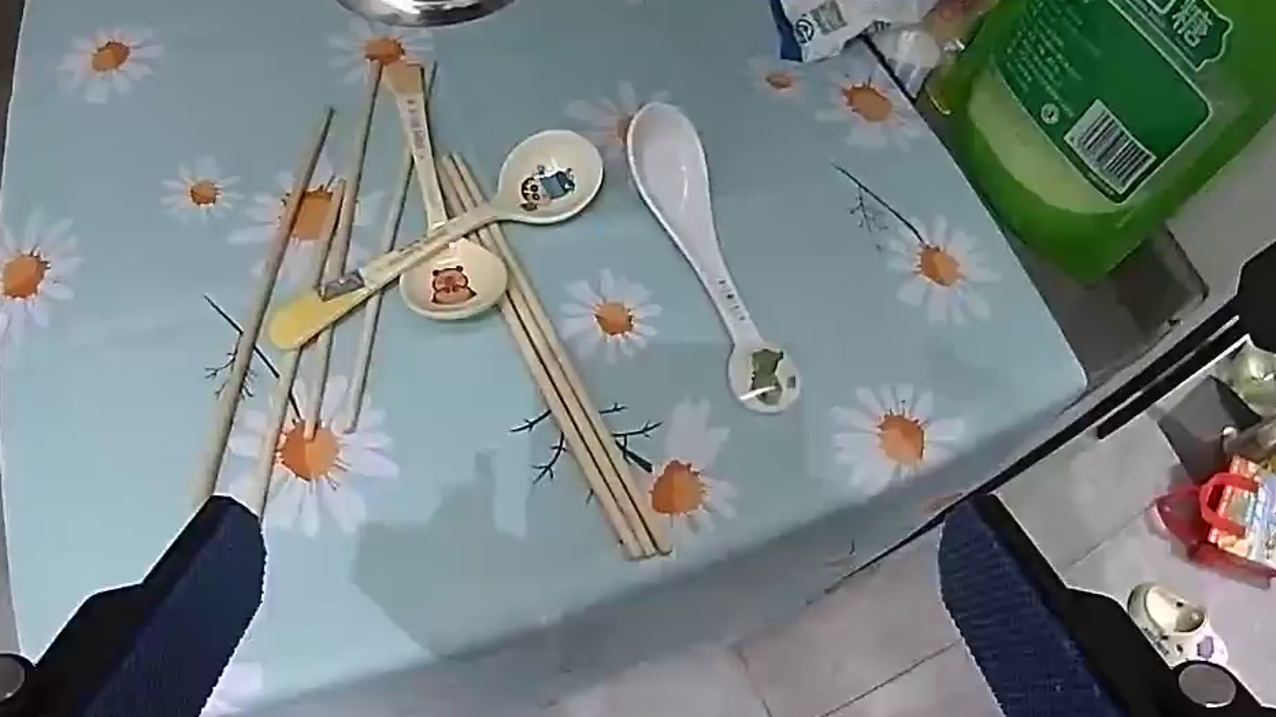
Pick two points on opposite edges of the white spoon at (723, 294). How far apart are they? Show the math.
Physical size ≈ 14.2 cm
Opposite edges: (643, 105), (773, 411)
Size in pixels = sqrt((773 - 643)^2 + (411 - 105)^2) = 332 px
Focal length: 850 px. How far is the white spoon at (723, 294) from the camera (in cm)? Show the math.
Depth = focal length * physical size / size in pixels = 850 * 14.2 / 332 = 36.4 cm
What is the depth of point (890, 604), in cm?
118.5
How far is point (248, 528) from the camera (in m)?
0.105
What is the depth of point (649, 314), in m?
0.346
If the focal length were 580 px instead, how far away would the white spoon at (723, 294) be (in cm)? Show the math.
Depth = focal length * physical size / size in pixels = 580 * 14.2 / 332 = 24.8 cm
